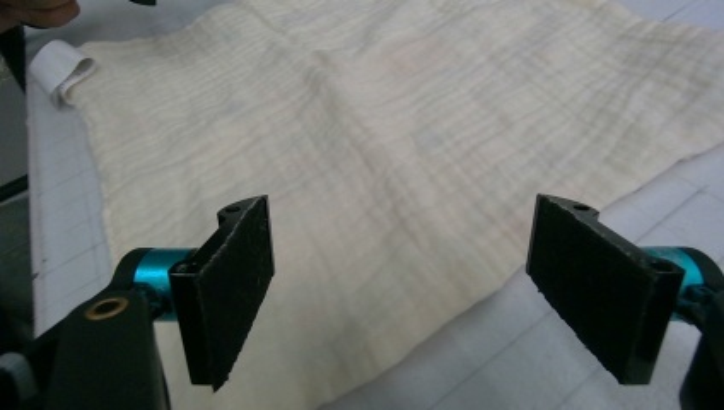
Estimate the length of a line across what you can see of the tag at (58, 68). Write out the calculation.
Physical size ≈ 3.7 cm
Endpoints: (43, 88), (75, 48)
Size in the image = √((75 - 43)² + (88 - 48)²) = 51 px
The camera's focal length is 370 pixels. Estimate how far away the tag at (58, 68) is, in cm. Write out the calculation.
Distance from the camera = focal length · physical size / size in the image = 370 · 3.7 / 51 = 26.8 cm
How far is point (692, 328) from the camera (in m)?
0.10
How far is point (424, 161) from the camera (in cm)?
16.7
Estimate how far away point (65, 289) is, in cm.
15.8
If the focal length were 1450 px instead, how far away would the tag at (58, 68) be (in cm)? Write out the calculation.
Distance from the camera = focal length · physical size / size in the image = 1450 · 3.7 / 51 = 105.2 cm
